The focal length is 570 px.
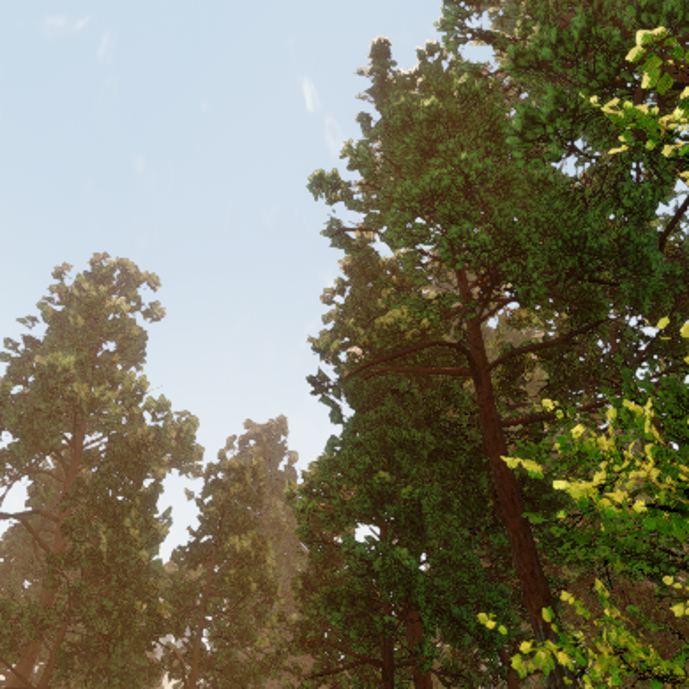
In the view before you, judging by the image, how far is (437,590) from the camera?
20979 mm

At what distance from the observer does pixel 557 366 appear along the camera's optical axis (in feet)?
84.9

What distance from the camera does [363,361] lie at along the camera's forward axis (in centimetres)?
3032

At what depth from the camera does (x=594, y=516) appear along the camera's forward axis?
81.9ft

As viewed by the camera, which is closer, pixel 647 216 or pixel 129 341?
pixel 647 216

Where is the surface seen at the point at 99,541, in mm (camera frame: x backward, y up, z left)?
(-33506, -11561, 14548)

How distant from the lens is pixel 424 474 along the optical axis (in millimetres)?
25638

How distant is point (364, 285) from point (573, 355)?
14.4 m

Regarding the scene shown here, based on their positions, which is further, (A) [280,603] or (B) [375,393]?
(A) [280,603]

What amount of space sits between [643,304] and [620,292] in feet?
12.7

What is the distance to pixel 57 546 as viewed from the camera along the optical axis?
136 ft

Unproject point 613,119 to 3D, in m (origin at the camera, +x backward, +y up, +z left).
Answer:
(-3.74, 1.50, -1.77)

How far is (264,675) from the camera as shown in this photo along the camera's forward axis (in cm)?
3257

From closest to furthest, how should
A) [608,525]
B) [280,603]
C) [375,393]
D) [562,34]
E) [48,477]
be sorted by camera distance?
[608,525] → [562,34] → [375,393] → [280,603] → [48,477]

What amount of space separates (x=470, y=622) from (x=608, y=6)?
84.9 feet

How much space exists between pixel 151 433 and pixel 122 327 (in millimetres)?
17910

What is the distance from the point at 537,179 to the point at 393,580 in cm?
1755

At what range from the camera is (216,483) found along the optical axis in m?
42.7

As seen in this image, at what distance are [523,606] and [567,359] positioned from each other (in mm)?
12332

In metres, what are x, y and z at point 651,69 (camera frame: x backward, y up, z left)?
(-3.39, 1.65, -1.83)

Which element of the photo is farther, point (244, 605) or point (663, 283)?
point (244, 605)

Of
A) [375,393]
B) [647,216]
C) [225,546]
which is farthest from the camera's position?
[225,546]

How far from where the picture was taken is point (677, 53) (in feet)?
10.8
